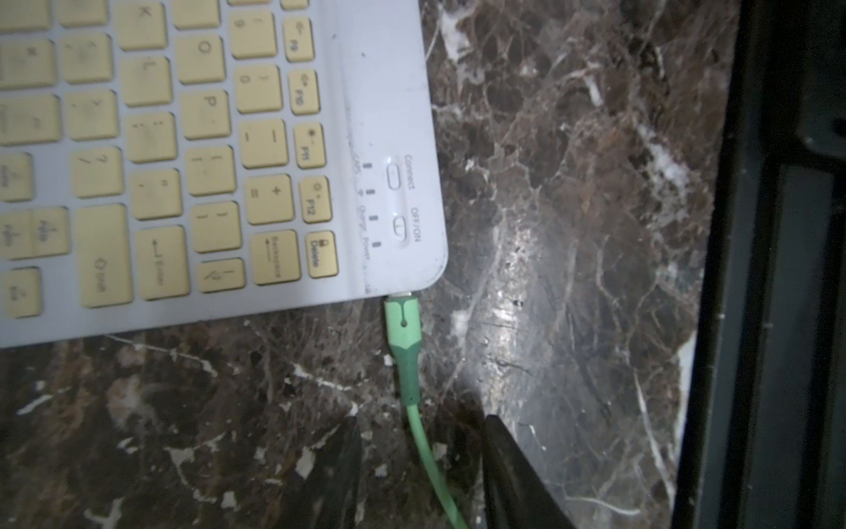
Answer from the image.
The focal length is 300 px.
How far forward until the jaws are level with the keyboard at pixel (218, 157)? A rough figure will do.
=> The forward distance from the fingertips along the gripper's pointing direction to the keyboard at pixel (218, 157) is 4 cm.
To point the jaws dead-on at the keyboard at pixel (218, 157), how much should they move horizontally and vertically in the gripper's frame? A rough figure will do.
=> The sideways and vertical offset from the gripper's axis to the keyboard at pixel (218, 157) is 6 cm to the left and 7 cm up.
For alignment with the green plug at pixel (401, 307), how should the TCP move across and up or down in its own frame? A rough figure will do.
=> To line the gripper up with the green plug at pixel (401, 307) in its own frame, it should move 1 cm to the left and 3 cm up.
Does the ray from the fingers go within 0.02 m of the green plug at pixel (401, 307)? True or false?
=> false
